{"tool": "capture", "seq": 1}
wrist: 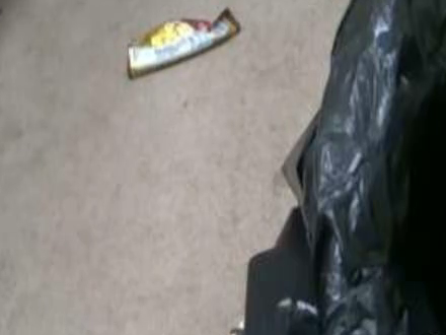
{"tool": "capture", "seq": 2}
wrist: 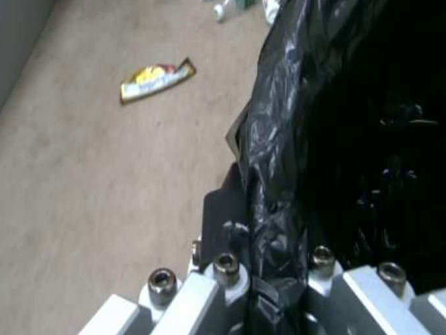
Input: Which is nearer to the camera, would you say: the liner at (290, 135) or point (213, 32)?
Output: the liner at (290, 135)
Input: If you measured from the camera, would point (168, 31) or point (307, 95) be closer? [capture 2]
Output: point (307, 95)
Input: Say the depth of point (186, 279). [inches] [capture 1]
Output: 24.1 in
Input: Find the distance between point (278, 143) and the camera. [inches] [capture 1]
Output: 28.5 in
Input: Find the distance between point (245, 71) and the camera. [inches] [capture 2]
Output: 33.3 in
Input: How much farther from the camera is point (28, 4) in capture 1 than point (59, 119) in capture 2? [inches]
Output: 12.5 in
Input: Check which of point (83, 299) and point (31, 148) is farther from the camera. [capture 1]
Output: point (31, 148)
